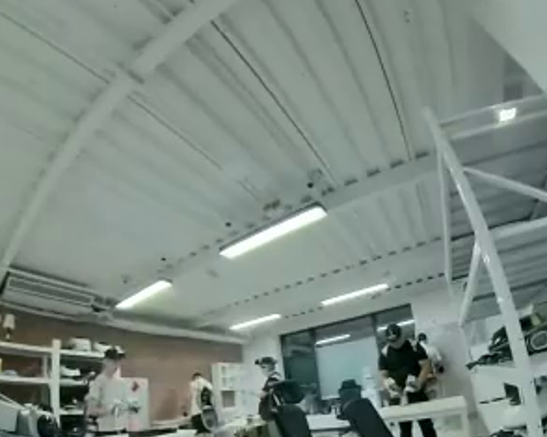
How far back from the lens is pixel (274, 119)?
Roughly 85.8 inches
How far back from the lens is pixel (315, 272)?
Roughly 179.0 inches
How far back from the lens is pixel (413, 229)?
Roughly 141.6 inches
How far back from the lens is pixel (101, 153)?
Roughly 87.8 inches
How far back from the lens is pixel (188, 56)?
Roughly 67.9 inches
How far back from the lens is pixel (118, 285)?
Roughly 168.2 inches
